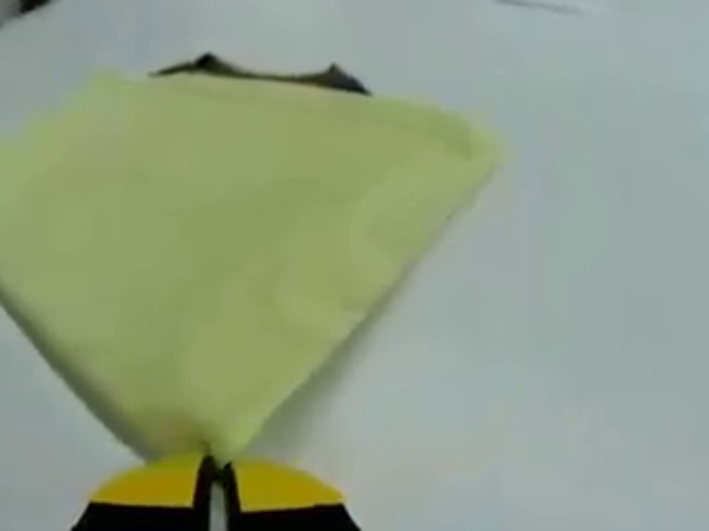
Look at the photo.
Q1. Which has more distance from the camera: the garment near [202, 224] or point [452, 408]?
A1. the garment near [202, 224]

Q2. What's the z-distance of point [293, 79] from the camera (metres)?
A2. about 0.285 m

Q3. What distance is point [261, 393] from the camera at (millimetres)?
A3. about 124 mm

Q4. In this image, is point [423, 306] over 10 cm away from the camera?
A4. yes

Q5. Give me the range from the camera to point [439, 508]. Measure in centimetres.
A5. about 11.2 cm

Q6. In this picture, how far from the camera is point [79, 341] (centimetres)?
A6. about 14.9 cm

